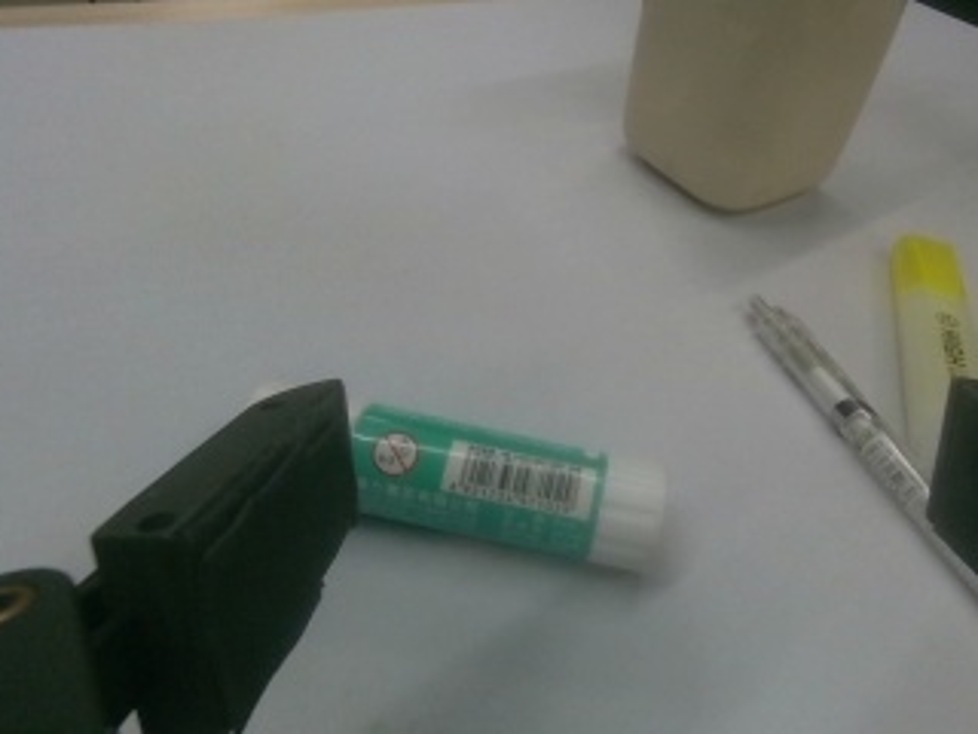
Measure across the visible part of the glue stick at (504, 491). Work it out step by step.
Physical size ≈ 2.3 cm
Edge pixels: (494, 538), (516, 437)
Size in pixels = √((516 − 494)² + (538 − 437)²) = 103 px
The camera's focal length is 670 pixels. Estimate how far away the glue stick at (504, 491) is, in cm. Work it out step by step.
Depth = focal length × physical size / size in pixels = 670 × 2.3 / 103 = 15.0 cm
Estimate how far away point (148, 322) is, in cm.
19.8
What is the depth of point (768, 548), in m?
0.17
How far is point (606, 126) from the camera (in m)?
0.33
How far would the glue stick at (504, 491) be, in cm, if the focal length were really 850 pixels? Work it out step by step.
Depth = focal length × physical size / size in pixels = 850 × 2.3 / 103 = 19.0 cm
